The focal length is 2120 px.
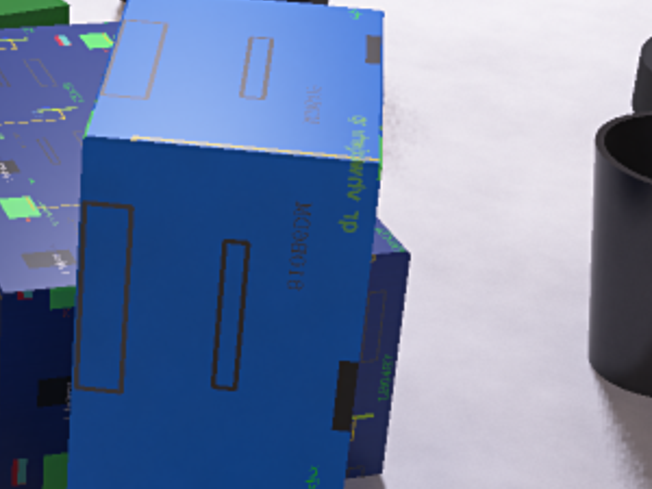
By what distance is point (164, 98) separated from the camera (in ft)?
1.59

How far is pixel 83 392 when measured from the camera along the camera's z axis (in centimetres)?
49.3

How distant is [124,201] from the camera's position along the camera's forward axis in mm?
470

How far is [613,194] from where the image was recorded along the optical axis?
69.2 centimetres

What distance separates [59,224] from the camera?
2.028 ft
